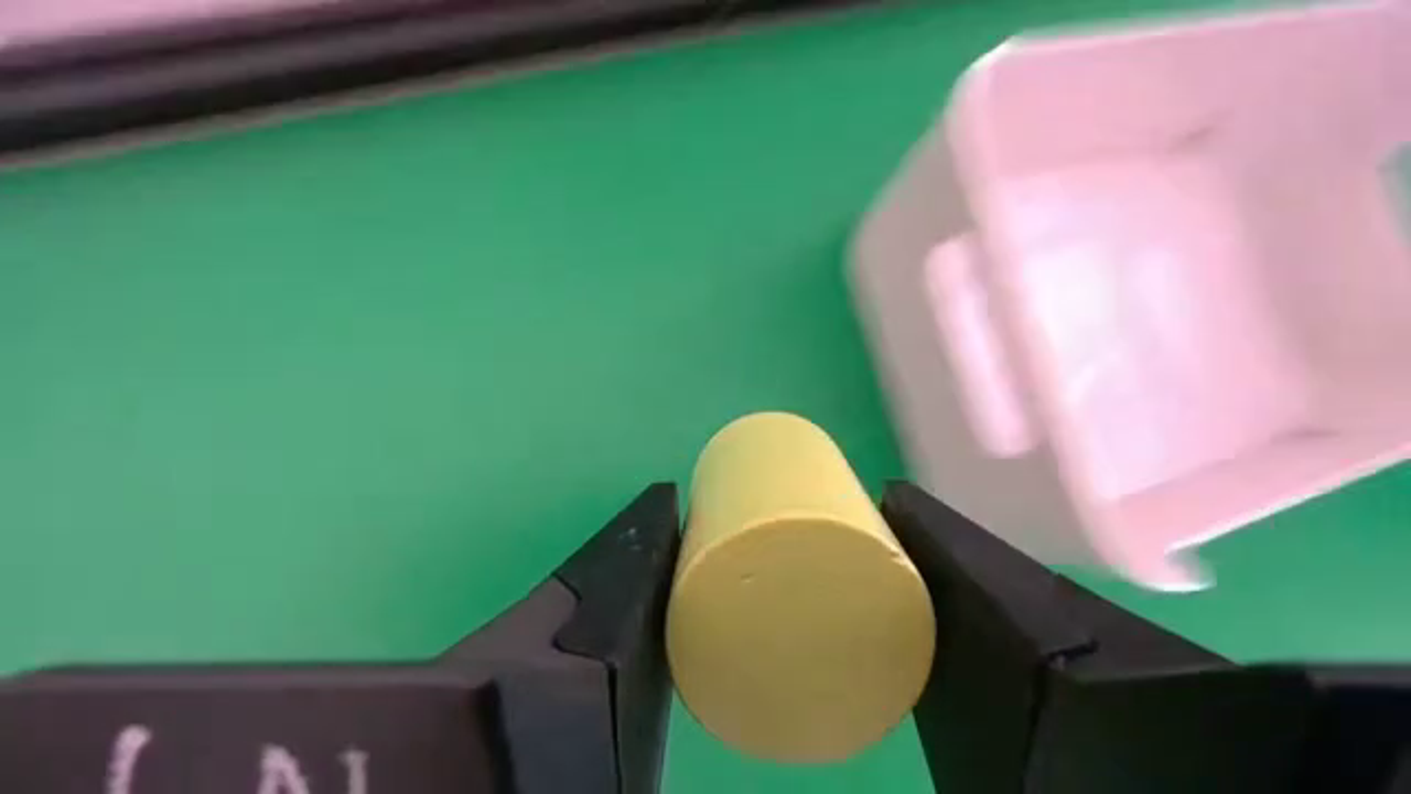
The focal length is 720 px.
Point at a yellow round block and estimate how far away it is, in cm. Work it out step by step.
Position in the image: (796, 585)
Edge pixels: (675, 567), (933, 614)
Span in pixels = √((933 − 675)² + (614 − 567)²) = 262 px
True span ≈ 2.8 cm
Distance = focal length × true span ÷ span in pixels = 720 × 2.8 ÷ 262 = 7.7 cm
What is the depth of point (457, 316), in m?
0.210
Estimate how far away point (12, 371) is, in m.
0.179
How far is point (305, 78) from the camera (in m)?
0.194
